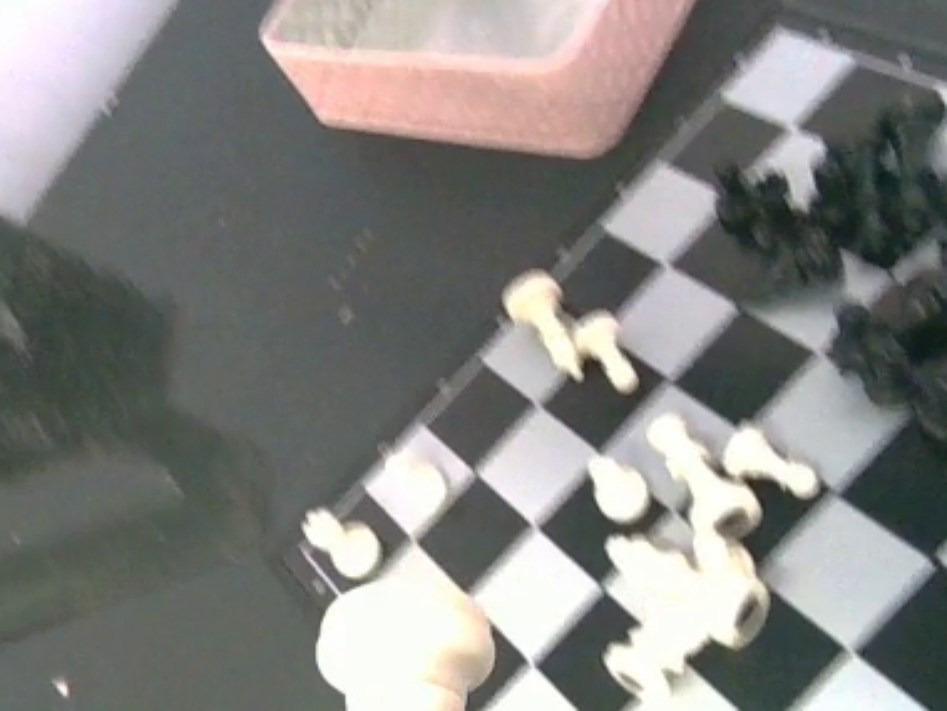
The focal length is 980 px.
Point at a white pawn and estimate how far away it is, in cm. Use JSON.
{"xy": [349, 545], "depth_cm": 33.8}
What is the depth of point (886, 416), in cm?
27.3
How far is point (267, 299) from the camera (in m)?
0.450
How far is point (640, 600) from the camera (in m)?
0.287
